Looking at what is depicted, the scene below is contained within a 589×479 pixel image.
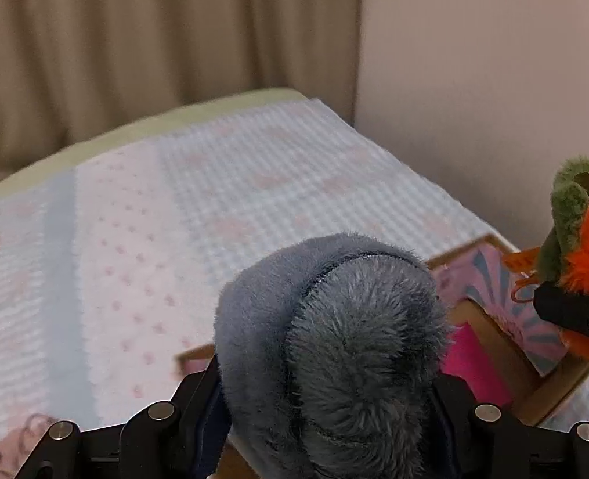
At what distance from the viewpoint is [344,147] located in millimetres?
623

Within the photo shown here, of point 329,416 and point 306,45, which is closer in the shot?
point 329,416

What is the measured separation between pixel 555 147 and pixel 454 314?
366 millimetres

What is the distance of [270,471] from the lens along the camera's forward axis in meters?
0.080

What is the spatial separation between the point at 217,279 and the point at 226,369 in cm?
35.2

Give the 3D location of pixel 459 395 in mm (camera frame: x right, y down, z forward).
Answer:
(41, 39, 77)

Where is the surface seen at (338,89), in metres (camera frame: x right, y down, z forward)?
(0.112, -0.408, 0.911)

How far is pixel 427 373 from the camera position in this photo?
7.9 centimetres

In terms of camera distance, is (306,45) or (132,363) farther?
(306,45)

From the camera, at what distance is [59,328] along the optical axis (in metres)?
0.377

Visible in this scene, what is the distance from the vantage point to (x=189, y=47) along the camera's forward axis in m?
0.779

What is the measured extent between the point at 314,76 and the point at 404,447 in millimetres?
945

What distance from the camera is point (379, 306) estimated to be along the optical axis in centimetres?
7.5

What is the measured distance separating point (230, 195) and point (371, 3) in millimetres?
615

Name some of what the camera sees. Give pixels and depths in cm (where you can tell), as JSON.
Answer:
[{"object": "pink cloth", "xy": [13, 450]}, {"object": "bed", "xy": [122, 247], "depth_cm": 47.1}, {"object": "wall", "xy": [557, 43], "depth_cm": 38.6}, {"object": "grey plush toy", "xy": [332, 363], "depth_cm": 7.3}]

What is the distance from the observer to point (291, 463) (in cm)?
7.6

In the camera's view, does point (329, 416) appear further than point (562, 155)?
No

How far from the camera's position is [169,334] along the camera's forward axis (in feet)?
1.234
